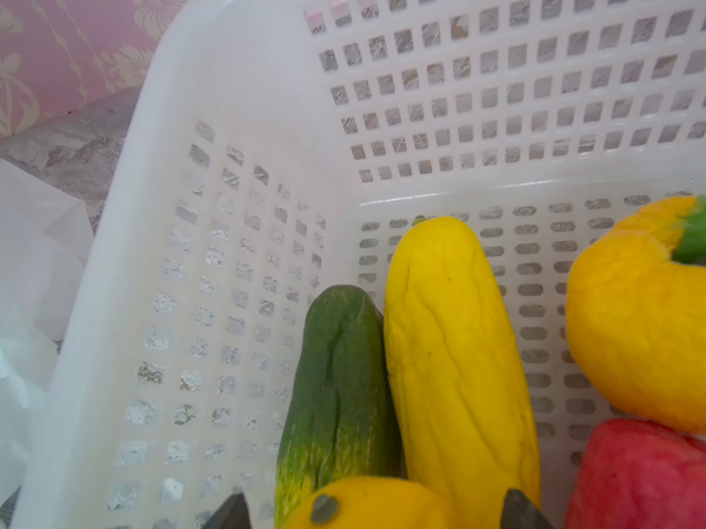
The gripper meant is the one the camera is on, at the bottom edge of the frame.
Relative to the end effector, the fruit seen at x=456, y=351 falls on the right.
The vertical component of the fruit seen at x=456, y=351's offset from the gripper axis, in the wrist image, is 2.2 centimeters up.
